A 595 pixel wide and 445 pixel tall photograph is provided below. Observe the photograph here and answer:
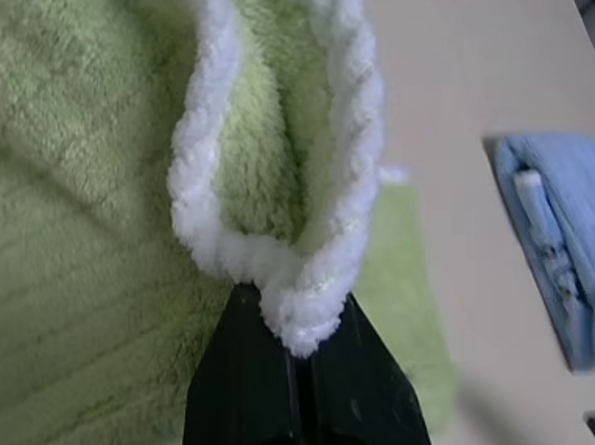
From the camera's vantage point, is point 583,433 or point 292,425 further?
point 583,433

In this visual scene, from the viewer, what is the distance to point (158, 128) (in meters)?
0.114

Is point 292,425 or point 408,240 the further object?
point 408,240

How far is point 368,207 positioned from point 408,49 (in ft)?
1.180

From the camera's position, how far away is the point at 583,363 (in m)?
0.429

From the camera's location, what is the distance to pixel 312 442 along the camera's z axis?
0.080m

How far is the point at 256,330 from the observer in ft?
0.295

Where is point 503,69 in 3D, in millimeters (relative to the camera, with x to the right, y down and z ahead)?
(174, -131, 543)

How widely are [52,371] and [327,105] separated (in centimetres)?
7.5

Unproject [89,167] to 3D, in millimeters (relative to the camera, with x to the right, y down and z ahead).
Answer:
(-41, -11, 115)

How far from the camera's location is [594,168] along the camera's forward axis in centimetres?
48.7

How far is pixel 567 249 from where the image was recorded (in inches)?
17.14

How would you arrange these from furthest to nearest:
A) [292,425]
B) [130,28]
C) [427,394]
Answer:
[427,394]
[130,28]
[292,425]

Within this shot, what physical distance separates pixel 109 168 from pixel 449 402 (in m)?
0.210

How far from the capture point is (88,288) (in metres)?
0.118

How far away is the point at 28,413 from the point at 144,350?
0.032 metres

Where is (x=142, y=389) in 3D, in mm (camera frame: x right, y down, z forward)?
(-29, 31, 110)

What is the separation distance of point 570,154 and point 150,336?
42.7 cm

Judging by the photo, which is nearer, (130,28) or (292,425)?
(292,425)

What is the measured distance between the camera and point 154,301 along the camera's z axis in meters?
0.113

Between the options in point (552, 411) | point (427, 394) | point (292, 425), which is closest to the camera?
point (292, 425)

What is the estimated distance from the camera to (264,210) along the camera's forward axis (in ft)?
0.355

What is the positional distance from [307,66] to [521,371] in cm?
33.7
